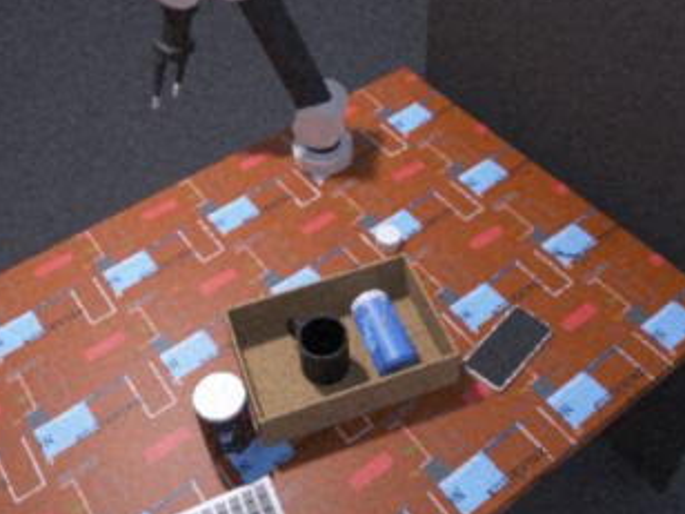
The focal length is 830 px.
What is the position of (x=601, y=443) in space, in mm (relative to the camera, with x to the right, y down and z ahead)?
(602, 430, 2012)

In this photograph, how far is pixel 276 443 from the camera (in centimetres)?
121.9

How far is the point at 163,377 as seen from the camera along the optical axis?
4.251 ft

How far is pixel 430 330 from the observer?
1313 millimetres

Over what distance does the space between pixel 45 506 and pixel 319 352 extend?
43.9cm

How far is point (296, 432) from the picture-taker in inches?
47.86

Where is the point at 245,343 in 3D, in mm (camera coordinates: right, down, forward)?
(-152, 135, 1325)

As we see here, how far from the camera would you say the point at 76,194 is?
2583 millimetres

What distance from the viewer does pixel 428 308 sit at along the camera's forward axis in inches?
50.68

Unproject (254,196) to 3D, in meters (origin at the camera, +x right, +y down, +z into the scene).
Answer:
(-0.163, -0.111, 1.529)

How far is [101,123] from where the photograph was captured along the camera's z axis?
2.794 meters

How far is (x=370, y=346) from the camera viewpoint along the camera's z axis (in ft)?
4.137

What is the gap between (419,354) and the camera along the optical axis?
1.302 metres
